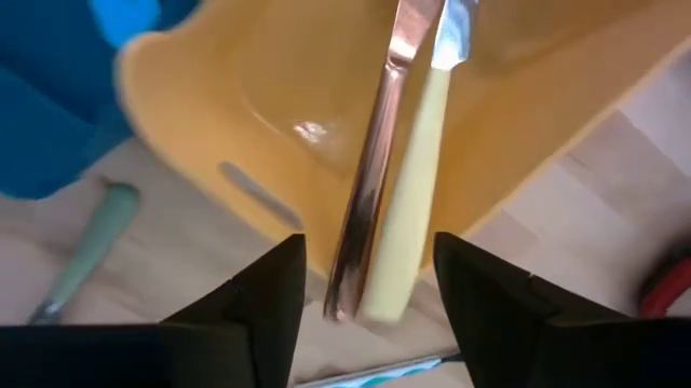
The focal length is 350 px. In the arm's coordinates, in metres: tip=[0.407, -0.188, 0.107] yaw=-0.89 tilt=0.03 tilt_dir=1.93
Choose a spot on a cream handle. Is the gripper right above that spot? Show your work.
Cream handle: at (396, 260)
Where the gripper would land: (371, 200)
Offset right in the image ≈ 0.011 m
Offset up in the image ≈ -0.020 m
Image right, in the arm's axes = (cos(yaw), sin(yaw)) = (cos(-0.89), sin(-0.89)) = (0.629, -0.777)
Image up, in the arm's axes = (-sin(yaw), cos(yaw)) = (0.777, 0.629)
Move = offset right · image right + offset up · image up = 0.011 · (0.629, -0.777) + (-0.020) · (0.777, 0.629) = (-0.009, -0.021) m
Goal = tip + move = (0.407, -0.188) + (-0.009, -0.021) = (0.398, -0.209) m
Distance to move = √((-0.009)² + (-0.021)²) = 0.023 m
Lined up (within 0.02 m)? 0.023 ≥ 0.02, so no
